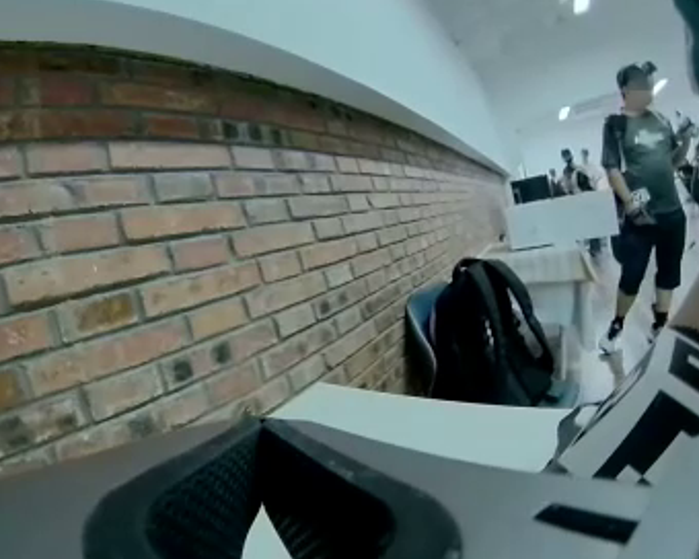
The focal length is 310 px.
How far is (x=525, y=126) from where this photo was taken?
447.8cm

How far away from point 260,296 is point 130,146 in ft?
1.22

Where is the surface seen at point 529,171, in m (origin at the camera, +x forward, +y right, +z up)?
(4.670, 2.862, 1.613)

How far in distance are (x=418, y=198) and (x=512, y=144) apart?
14.323 ft

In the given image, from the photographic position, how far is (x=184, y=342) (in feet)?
1.47

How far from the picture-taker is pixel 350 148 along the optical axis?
0.98 meters

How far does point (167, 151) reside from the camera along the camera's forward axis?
0.45 m

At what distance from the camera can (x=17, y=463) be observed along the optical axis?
0.21 meters

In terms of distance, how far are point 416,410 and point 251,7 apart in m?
0.84

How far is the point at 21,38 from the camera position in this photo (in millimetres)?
204

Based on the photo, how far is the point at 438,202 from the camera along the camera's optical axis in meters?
1.68

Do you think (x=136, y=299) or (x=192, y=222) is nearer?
(x=136, y=299)

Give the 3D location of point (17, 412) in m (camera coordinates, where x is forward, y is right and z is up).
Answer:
(0.226, -0.399, -0.180)

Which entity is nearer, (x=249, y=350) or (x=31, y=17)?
(x=31, y=17)

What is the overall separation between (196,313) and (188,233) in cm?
14.2

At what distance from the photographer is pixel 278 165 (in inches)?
27.06

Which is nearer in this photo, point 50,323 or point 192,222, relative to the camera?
point 50,323

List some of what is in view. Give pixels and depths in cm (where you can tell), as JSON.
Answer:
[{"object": "dark backpack", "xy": [492, 338], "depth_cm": 96.2}, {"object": "person standing", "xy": [644, 194]}]
